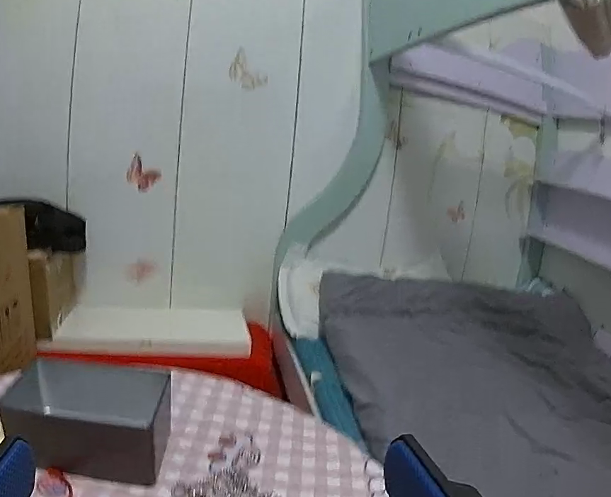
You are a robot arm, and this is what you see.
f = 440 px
| farthest of pixel column 202, row 466 and pixel column 168, row 83 | pixel column 168, row 83 |
| distance from camera to pixel column 173, row 181 (m) | 1.48 |
| farther one between pixel column 309, row 314 and pixel column 497, row 37 | pixel column 497, row 37 |
| depth reading for pixel column 186, row 148 (m) | 1.46 |
